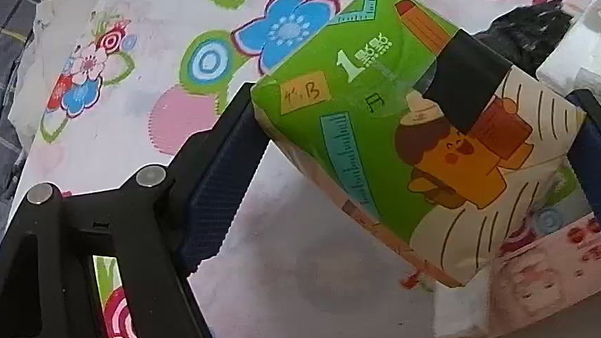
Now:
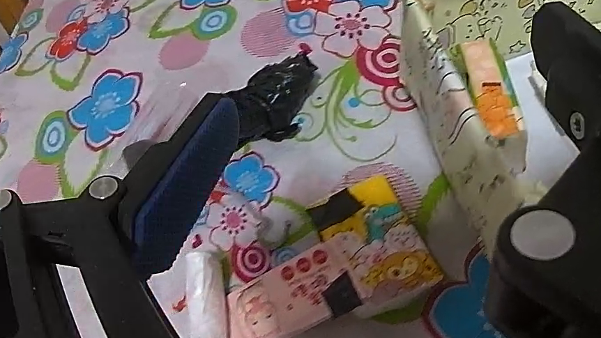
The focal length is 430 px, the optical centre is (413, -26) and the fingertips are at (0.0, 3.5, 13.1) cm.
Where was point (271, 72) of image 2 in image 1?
[528, 15]
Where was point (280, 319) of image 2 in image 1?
[565, 288]
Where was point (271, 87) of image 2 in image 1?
[530, 31]
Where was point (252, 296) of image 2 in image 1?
[524, 265]
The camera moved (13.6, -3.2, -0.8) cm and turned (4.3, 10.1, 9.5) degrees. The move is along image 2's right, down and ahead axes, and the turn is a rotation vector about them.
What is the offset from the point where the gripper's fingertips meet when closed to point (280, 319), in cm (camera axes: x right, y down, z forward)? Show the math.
Same point in image 1: (565, 288)
Lens distortion: too large to triangulate
Depth by eye ≈ 16.0 cm
Right of the camera ≈ -6.8 cm
Down from the camera ≈ 17.8 cm
From the fingertips = (right, down, depth) - fingertips = (-6.8, 17.8, 16.0) - (0.0, 3.5, 13.1) = (-6.8, 14.3, 2.9) cm
Between the fingers? no
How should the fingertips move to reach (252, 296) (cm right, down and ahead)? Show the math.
Same point in image 1: (524, 265)
Lens distortion: too large to triangulate
Depth by eye ≈ 17.4 cm
Right of the camera ≈ -8.9 cm
Down from the camera ≈ 17.7 cm
From the fingertips = (right, down, depth) - fingertips = (-8.9, 17.7, 17.4) - (0.0, 3.5, 13.1) = (-8.9, 14.2, 4.3) cm
Between the fingers? no
